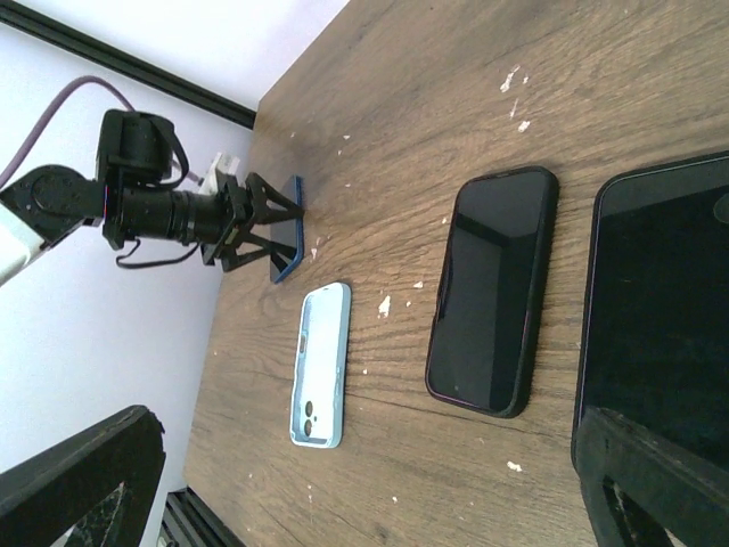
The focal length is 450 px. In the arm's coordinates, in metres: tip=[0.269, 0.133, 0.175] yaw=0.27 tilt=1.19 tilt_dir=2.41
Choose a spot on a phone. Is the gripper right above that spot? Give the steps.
Phone: at (480, 367)
Where the gripper would land: (691, 463)
Offset right in the picture ≈ -0.091 m
Offset up in the picture ≈ 0.056 m
Picture right, in the arm's axes = (cos(yaw), sin(yaw)) = (cos(0.27), sin(0.27)) = (0.964, 0.267)
Picture up, in the arm's axes = (-sin(yaw), cos(yaw)) = (-0.267, 0.964)
Move = offset right × picture right + offset up × picture up = -0.091 × (0.964, 0.267) + 0.056 × (-0.267, 0.964) = (-0.103, 0.030) m
Target = tip + move = (0.269, 0.133) + (-0.103, 0.030) = (0.166, 0.163) m
Length of the move = √((-0.103)² + 0.030²) = 0.107 m
Lined up (within 0.02 m)? 0.107 ≥ 0.02, so no
